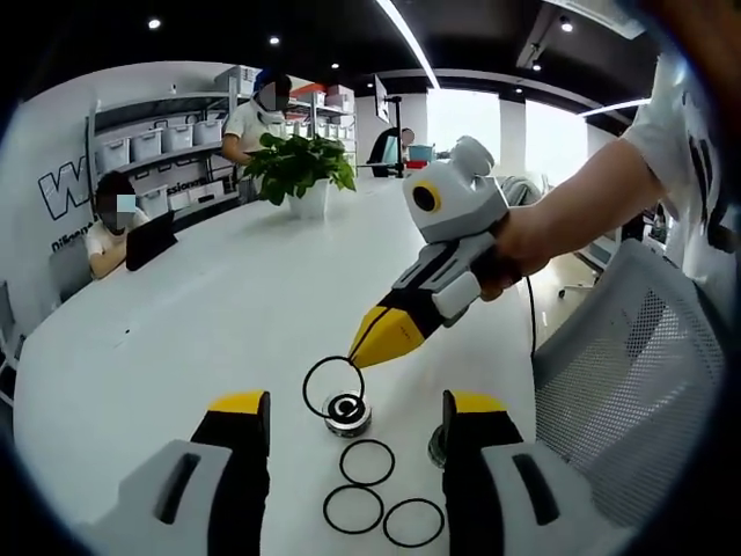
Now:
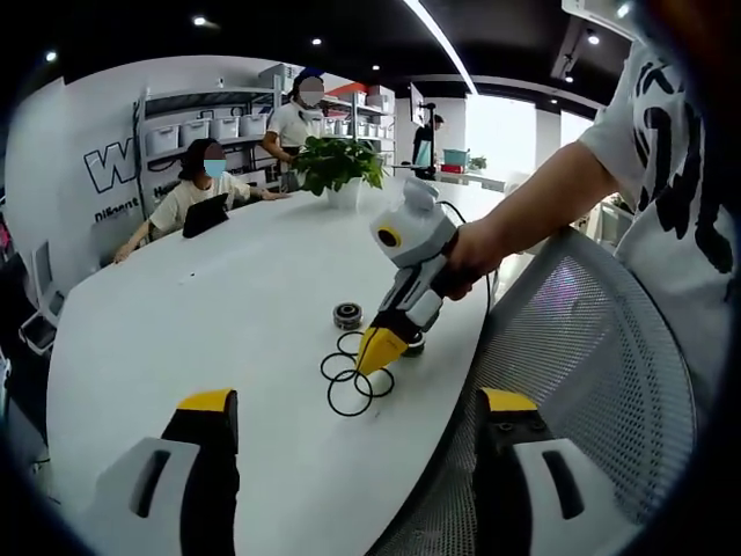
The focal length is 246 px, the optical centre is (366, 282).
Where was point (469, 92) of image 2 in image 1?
[431, 86]
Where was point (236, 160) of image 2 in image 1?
[192, 172]
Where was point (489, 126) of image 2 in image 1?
[452, 120]
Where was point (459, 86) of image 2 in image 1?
[420, 80]
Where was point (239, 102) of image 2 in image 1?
[194, 109]
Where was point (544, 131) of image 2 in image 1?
[509, 121]
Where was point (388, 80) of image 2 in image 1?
[347, 79]
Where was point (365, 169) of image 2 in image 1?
[333, 168]
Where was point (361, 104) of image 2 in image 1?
[321, 105]
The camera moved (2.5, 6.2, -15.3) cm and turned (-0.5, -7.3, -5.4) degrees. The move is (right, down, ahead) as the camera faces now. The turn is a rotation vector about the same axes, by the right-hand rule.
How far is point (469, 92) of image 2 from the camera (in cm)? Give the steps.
Same point in image 1: (431, 86)
Lens distortion: too large to triangulate
Depth ≈ 385.4 cm
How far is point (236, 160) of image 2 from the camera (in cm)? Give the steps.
Same point in image 1: (192, 172)
Lens distortion: too large to triangulate
Depth ≈ 242.0 cm
